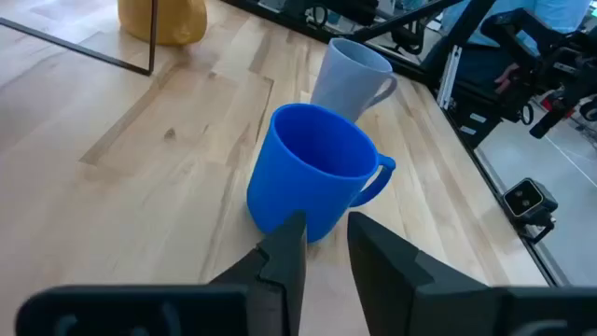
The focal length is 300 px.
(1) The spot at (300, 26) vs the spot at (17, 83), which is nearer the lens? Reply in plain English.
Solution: Comparing how far the spot at (300, 26) and the spot at (17, 83) are from the camera, the nearer is the spot at (17, 83).
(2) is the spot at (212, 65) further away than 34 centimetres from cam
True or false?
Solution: true
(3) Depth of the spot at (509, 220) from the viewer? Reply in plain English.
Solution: Looking through the camera, the spot at (509, 220) is about 46.5 centimetres away.
